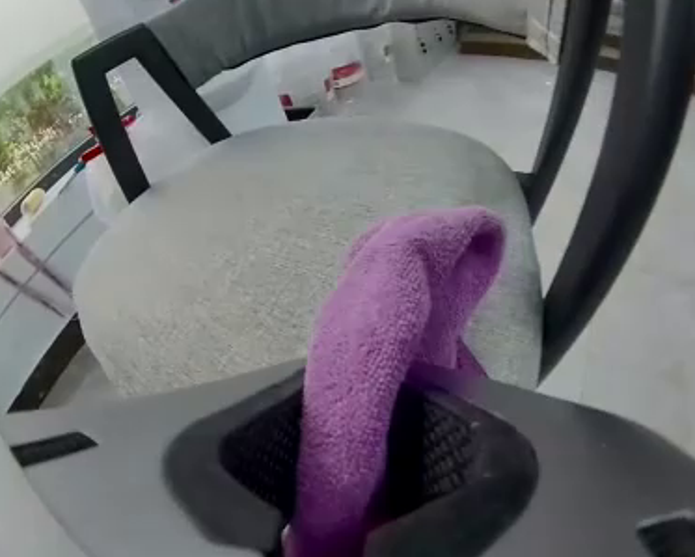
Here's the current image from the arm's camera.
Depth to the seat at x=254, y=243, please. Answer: 21.2 cm
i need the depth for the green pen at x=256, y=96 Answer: I don't see any green pen in this image.
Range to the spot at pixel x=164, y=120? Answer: 56.8 cm
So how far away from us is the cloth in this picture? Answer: 7.8 cm
